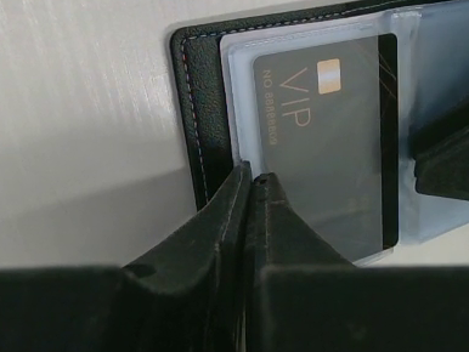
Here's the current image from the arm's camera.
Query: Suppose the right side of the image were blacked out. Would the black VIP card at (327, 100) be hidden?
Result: yes
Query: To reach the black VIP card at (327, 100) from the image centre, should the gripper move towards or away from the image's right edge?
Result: towards
